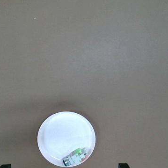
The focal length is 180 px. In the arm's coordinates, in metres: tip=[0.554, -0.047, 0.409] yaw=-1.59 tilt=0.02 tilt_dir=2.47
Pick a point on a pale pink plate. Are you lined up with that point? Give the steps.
Pale pink plate: at (62, 133)
Where the gripper would land: (73, 103)
Error right in the image: about -0.037 m
Error up in the image: about -0.099 m
Image right, in the arm's axes = (cos(yaw), sin(yaw)) = (cos(-1.59), sin(-1.59)) = (-0.019, -1.000)
Image up, in the arm's axes = (-sin(yaw), cos(yaw)) = (1.000, -0.019)
Move = error right * image right + error up * image up = -0.037 * (-0.019, -1.000) + (-0.099) * (1.000, -0.019) = (-0.098, 0.039) m
Target = tip + move = (0.554, -0.047) + (-0.098, 0.039) = (0.456, -0.008) m
Length of the move = sqrt((-0.098)^2 + 0.039^2) = 0.105 m
Lined up (within 0.02 m)? 0.105 >= 0.02, so no
